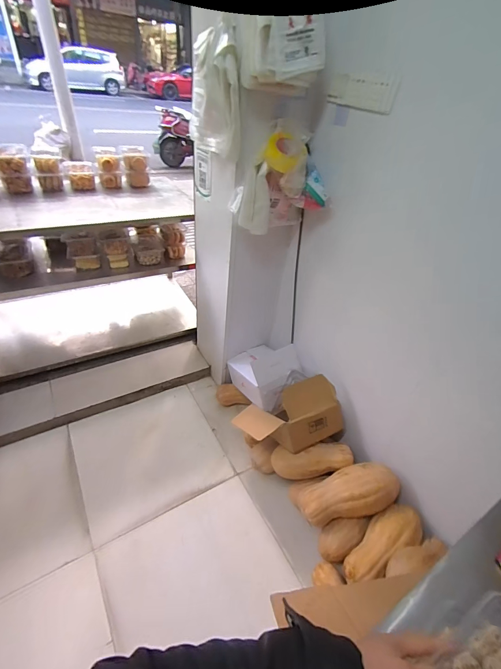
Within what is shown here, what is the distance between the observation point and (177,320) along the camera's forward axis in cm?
221.4

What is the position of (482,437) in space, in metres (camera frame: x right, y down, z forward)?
(0.741, 0.329, 1.028)

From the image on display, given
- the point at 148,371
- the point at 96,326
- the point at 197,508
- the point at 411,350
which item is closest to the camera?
the point at 411,350

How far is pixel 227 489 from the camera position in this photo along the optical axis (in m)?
1.39

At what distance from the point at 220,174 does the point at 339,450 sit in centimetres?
117.9

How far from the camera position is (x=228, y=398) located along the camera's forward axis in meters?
1.69

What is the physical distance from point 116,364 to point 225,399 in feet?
2.11

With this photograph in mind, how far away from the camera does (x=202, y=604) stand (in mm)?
1072

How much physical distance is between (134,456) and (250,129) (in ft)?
4.51

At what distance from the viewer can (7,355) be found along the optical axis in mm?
1723

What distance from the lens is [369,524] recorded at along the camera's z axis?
1.19m

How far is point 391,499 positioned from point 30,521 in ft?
4.40

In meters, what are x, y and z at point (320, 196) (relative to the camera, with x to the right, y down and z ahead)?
(0.239, -0.470, 1.100)

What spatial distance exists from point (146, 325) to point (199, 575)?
1.39m

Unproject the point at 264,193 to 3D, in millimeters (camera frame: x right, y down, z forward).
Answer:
(46, -476, 1091)

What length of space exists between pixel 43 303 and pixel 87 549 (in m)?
1.58

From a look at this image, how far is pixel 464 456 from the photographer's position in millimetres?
1084

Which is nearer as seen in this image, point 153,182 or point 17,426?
point 17,426

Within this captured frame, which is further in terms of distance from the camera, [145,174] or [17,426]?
[145,174]

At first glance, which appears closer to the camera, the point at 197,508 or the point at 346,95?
the point at 346,95

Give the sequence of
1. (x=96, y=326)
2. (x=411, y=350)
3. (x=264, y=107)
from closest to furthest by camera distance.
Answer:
(x=264, y=107)
(x=411, y=350)
(x=96, y=326)

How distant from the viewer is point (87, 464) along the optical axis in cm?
139.4

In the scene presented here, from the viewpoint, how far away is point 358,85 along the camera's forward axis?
936mm
